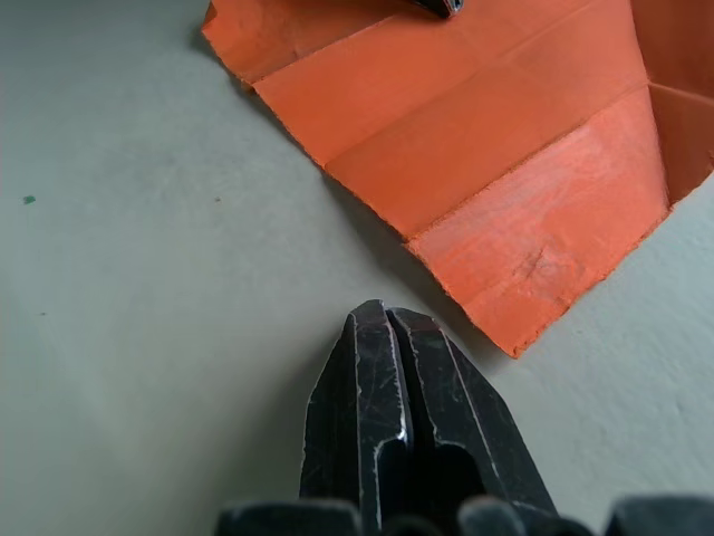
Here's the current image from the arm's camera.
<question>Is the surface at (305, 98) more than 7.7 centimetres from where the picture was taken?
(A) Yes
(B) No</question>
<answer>(A)</answer>
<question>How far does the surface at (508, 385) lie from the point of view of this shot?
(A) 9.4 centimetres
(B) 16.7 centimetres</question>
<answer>(A)</answer>
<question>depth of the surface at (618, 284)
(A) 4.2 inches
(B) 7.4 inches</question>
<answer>(A)</answer>
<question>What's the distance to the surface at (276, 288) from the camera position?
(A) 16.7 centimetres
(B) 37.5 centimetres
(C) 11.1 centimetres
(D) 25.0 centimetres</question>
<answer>(C)</answer>
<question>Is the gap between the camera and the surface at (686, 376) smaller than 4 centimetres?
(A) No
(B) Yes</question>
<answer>(A)</answer>
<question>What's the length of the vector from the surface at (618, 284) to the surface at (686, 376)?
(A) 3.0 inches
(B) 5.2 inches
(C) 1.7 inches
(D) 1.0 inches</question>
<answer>(D)</answer>
